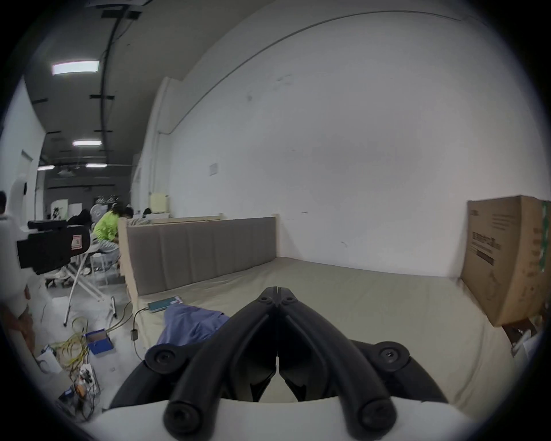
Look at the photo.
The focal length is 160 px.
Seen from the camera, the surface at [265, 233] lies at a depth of 4.3 ft.
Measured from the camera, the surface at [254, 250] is 4.0 ft away.
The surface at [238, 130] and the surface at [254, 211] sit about 3.4 ft from each other.
